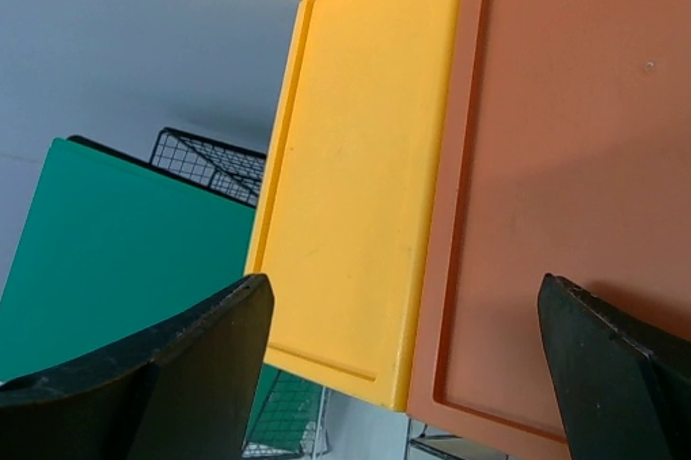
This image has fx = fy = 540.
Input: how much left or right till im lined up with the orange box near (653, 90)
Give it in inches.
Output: right 2.7
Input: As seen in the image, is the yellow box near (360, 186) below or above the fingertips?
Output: above
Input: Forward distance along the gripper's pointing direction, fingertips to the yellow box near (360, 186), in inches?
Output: 3.6
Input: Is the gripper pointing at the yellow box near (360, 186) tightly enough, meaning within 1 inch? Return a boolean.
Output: false
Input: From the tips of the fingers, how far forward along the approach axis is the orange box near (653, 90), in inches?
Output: 1.6
